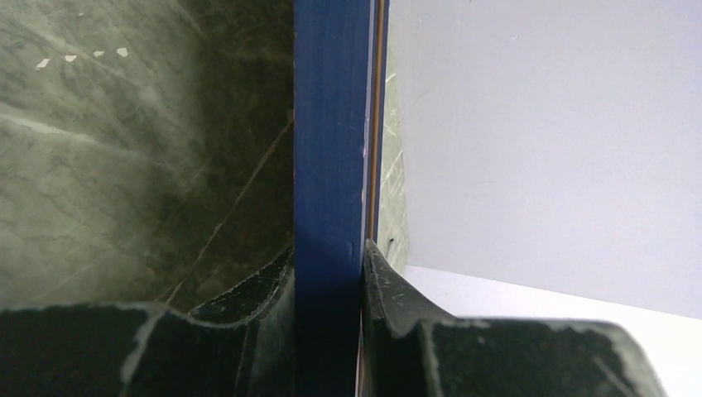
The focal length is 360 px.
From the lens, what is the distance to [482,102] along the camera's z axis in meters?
0.521

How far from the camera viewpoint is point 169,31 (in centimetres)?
15.6

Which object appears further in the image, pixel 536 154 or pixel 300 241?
pixel 536 154

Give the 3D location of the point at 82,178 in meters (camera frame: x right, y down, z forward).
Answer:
(-0.098, -0.008, 0.130)

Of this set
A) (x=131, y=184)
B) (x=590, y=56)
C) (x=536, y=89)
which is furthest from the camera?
(x=536, y=89)

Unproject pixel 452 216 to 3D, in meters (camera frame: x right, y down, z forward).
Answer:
(0.209, 0.032, 0.729)

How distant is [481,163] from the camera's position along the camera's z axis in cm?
60.4

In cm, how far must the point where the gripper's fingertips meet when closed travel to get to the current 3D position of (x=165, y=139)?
9.1

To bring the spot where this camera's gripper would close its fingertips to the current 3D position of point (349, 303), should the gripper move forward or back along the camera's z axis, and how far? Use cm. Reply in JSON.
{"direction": "back", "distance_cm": 6.9}

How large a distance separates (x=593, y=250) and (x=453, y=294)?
0.308m

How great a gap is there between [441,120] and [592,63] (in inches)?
8.13

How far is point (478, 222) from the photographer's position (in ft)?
2.348

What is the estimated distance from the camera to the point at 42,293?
0.122 metres

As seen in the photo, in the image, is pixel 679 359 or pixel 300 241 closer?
pixel 300 241

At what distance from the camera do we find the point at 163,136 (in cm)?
16.1

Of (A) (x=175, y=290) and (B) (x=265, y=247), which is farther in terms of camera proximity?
(B) (x=265, y=247)

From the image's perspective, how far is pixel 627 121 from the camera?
46.7cm

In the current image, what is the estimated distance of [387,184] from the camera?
572 mm

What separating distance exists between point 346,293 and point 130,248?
0.375ft

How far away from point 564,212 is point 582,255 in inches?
5.09

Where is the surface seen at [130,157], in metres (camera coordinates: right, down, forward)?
(-0.091, -0.018, 0.147)

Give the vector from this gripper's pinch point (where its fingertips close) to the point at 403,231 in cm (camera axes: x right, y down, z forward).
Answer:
(12.1, 4.9, 61.7)

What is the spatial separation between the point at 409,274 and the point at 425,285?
0.049 m

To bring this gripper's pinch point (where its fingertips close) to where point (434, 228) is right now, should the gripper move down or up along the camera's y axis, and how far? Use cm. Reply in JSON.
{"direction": "down", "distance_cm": 4.3}

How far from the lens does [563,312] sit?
76.8 cm

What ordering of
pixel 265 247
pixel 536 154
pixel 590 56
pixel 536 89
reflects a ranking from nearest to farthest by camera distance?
1. pixel 265 247
2. pixel 590 56
3. pixel 536 89
4. pixel 536 154

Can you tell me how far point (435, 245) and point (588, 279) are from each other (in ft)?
1.037
